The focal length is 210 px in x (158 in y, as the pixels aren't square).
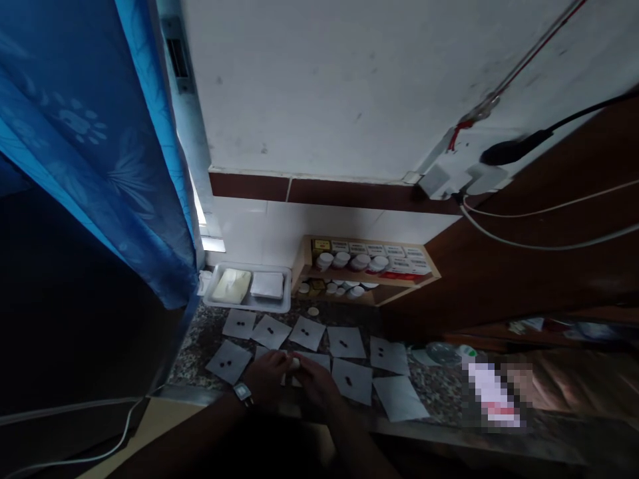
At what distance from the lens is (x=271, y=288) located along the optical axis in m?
0.69

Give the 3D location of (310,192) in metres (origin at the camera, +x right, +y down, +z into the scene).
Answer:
(-0.020, -0.125, 0.437)

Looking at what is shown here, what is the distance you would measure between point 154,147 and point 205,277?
0.56 m

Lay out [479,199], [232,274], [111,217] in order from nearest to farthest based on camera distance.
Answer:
[111,217]
[479,199]
[232,274]

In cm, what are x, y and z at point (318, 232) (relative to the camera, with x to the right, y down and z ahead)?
(-0.6, -2.4, 56.9)

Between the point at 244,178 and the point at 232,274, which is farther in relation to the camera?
the point at 232,274

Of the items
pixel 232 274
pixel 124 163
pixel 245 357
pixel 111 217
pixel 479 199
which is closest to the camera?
pixel 124 163

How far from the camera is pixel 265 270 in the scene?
0.73m

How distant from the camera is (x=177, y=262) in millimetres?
622

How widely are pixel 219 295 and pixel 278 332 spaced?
0.755 feet

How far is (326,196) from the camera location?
44.6cm

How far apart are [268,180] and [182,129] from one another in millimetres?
213

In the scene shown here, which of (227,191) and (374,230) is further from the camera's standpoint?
(374,230)

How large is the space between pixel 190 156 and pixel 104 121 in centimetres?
24.6

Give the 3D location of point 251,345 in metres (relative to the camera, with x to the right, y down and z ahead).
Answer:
(-0.193, 0.410, 0.583)

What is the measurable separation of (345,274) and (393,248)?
14.6cm

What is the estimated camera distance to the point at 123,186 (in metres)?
0.24

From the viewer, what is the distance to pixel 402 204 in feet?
1.57

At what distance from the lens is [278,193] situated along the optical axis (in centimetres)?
43.1

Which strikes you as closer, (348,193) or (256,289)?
(348,193)

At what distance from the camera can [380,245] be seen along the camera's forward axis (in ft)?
1.96

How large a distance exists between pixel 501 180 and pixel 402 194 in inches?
4.79

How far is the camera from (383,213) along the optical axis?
0.52 meters
